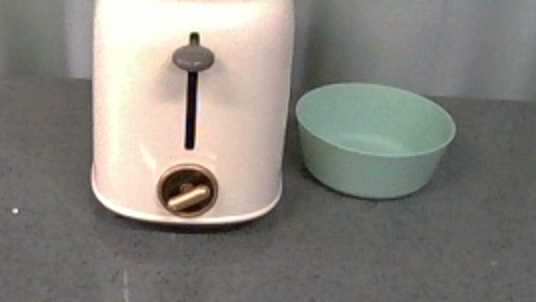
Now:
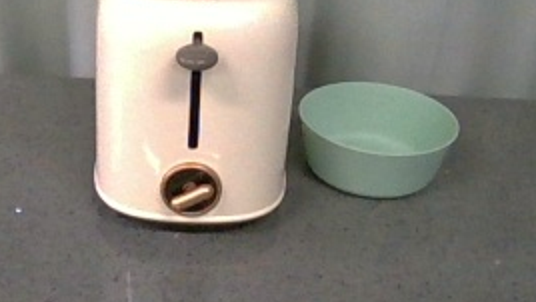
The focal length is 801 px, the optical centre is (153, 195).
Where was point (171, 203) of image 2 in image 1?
[167, 203]
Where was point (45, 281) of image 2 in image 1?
[41, 281]
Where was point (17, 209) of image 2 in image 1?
[14, 209]
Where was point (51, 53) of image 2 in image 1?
[48, 54]
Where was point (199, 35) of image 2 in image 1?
[195, 36]
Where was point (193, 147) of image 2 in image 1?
[189, 147]
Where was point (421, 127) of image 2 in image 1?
[417, 127]
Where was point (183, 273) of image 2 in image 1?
[179, 273]
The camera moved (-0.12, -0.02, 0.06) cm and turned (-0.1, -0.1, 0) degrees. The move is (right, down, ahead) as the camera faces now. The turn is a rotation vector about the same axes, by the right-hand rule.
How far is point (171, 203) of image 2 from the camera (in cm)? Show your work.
In image 1: (167, 203)
Lens distortion: small
With the camera's turn undone = (167, 203) rotated by (0.1, 0.1, 0) degrees = (168, 202)
Shift in x = 168 − 171 = -3 px, too small to triangulate
Estimated depth ≈ 52.0 cm
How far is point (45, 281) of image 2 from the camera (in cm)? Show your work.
In image 1: (41, 281)
Lens distortion: small
With the camera's turn undone = (41, 281) rotated by (0.1, 0.1, 0) degrees = (42, 280)
Shift in x = 42 − 45 = -3 px, too small to triangulate
Estimated depth ≈ 50.4 cm
